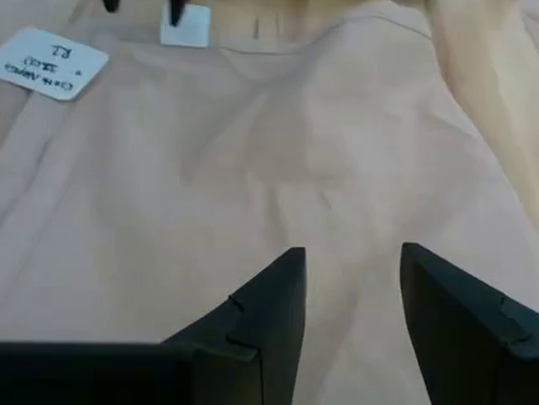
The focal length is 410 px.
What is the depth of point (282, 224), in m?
0.186
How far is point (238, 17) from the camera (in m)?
0.263
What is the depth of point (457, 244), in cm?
19.3
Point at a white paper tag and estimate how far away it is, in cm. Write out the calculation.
Location: (42, 62)
Edge pixels: (0, 47), (91, 79)
Size in pixels = sqrt((91 - 0)^2 + (79 - 47)^2) = 96 px
Real size: about 5.1 cm
Distance = focal length * real size / size in pixels = 410 * 5.1 / 96 = 21.8 cm
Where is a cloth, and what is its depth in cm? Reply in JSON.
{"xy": [238, 151], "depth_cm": 20.3}
